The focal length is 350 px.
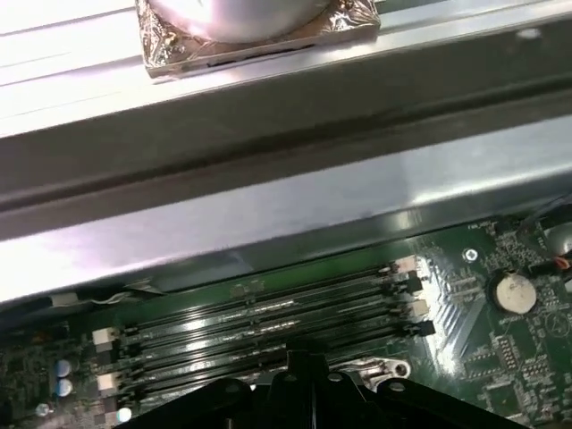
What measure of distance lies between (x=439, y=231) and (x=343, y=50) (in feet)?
0.460

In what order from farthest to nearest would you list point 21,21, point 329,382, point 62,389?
1. point 21,21
2. point 62,389
3. point 329,382

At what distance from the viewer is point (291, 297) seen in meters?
0.183

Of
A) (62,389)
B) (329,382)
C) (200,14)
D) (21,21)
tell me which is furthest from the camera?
(21,21)

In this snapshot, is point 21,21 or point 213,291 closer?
point 213,291

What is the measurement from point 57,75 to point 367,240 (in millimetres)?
238

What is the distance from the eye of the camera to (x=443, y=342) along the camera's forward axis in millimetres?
179

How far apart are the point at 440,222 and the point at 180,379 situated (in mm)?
151

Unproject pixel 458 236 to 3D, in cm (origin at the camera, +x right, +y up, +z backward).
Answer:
(9.3, -0.9, -19.1)

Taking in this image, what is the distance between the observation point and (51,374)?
0.179 metres

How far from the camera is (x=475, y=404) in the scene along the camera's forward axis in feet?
0.568

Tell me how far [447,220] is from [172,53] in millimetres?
199

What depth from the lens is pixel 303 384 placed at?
0.105 metres

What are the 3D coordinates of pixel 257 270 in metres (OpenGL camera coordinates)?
(-0.014, -0.026, -0.182)

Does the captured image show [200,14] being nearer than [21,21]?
Yes

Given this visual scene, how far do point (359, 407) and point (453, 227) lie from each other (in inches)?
5.22

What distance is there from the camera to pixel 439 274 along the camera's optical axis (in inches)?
7.34

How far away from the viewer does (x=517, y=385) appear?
0.175m

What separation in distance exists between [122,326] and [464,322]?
17.3cm

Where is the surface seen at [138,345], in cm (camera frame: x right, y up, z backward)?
(-7.4, -6.4, -17.7)

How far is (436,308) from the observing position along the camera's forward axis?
0.598 ft

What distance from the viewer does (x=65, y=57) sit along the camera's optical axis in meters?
0.246

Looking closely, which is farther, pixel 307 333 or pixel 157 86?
pixel 157 86
